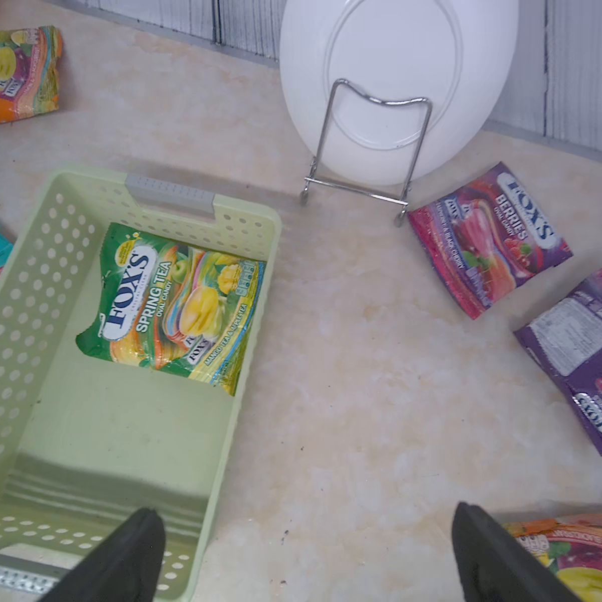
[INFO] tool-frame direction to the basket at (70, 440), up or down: down
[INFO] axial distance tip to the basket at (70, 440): 6.7 inches
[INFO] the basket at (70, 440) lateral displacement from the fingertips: 8.9 inches to the left
